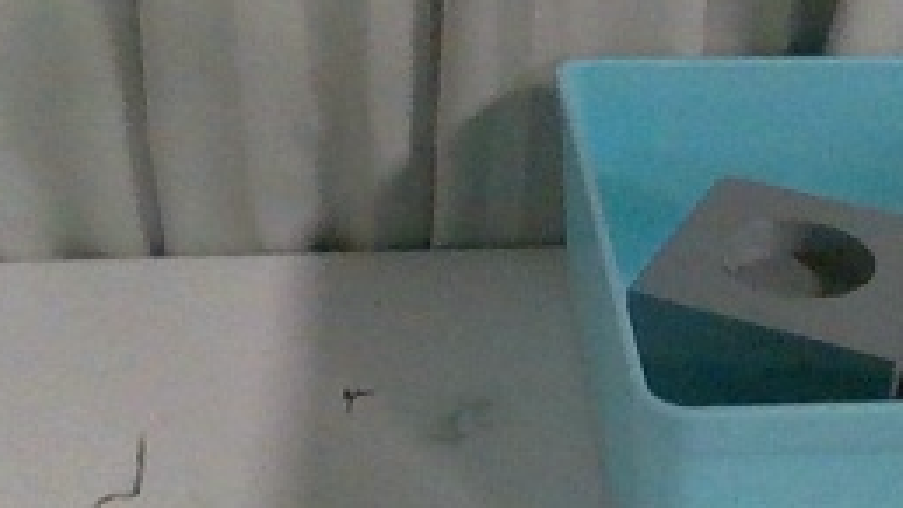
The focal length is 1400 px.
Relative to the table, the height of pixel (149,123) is 3 inches.
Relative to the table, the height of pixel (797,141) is 3 inches.
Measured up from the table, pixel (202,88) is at 4 inches.
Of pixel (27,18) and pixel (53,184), pixel (53,184) is lower.
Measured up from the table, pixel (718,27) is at 4 inches.
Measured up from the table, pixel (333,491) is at 0 inches.
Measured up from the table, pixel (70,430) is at 0 inches.
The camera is 13 inches above the table.
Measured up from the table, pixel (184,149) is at 2 inches.
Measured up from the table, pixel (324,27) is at 4 inches.
